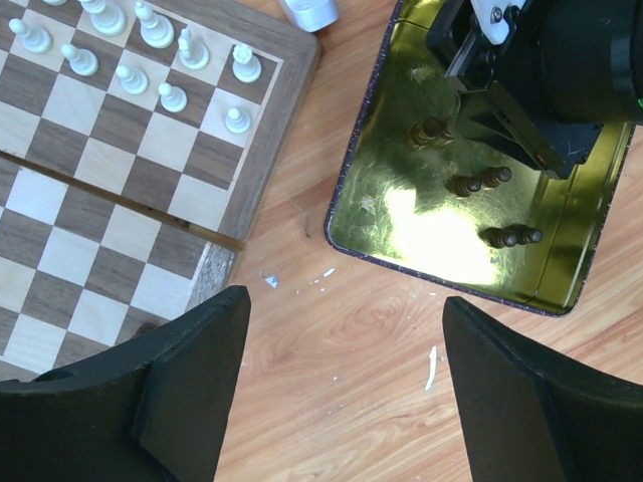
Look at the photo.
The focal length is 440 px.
The distance from the camera to pixel column 219, row 258 is 28.7 cm.
The image puts pixel column 509, row 140 at a depth of 24.1 cm.
For pixel column 144, row 124 versus pixel column 193, row 430, closer to the camera is pixel column 193, row 430.
Taking depth into account, pixel column 452, row 28 and pixel column 486, row 297 are 18.2 cm apart.
The distance between the lens and pixel column 486, row 297 is 28.9 cm.
The scene depth at pixel column 452, row 28 is 16.9 cm.
The scene depth at pixel column 292, row 30 is 28.5 cm.
